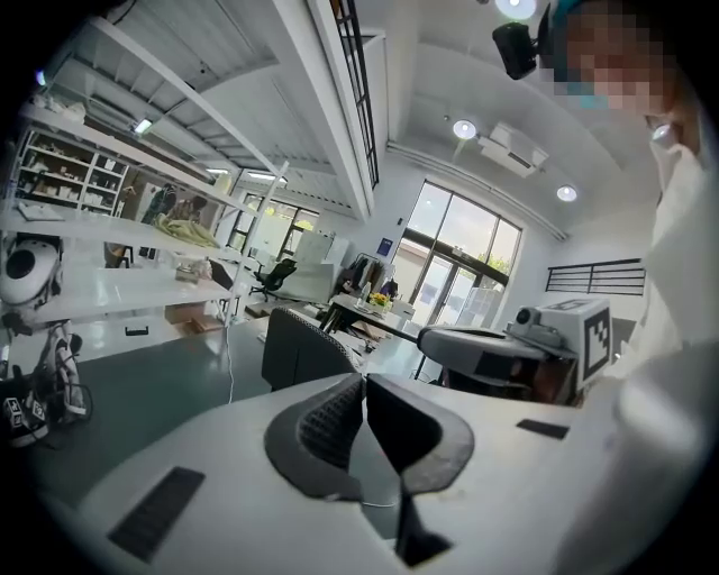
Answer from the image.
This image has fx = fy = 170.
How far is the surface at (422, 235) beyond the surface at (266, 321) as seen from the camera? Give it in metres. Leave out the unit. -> 2.67
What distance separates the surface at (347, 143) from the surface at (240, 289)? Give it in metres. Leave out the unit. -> 3.53
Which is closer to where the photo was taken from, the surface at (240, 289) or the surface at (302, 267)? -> surface at (240, 289)
